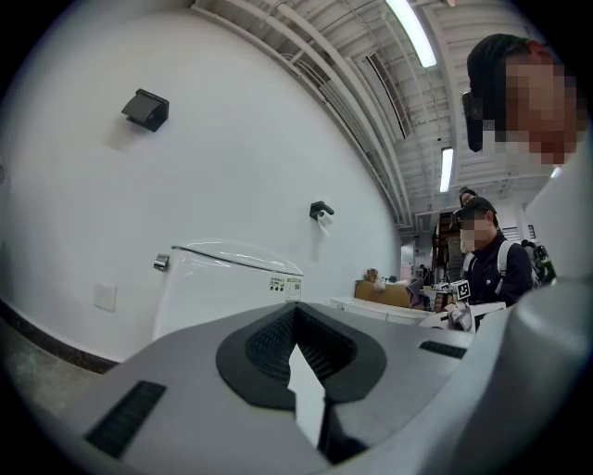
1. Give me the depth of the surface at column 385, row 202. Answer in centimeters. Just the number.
264
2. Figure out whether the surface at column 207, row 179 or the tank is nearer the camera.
tank
